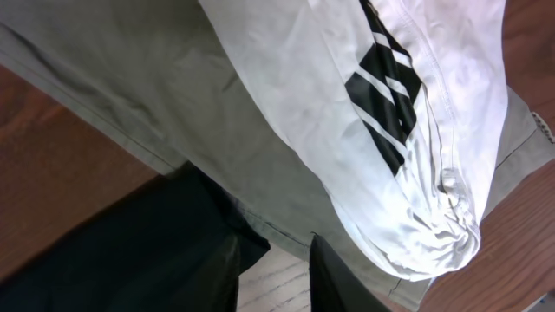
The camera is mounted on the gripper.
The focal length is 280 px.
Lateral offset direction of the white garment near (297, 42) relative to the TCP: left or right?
right
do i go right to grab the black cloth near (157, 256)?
nope
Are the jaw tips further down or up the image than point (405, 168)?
down
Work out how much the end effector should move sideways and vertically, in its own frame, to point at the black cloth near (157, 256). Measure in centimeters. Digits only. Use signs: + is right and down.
-10.5, 11.4
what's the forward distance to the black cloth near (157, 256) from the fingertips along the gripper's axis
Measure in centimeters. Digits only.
11.5
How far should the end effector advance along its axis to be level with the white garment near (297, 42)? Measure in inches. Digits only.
6.6
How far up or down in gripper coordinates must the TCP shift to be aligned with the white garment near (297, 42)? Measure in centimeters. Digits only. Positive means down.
-5.9
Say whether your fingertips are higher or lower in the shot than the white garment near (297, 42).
lower
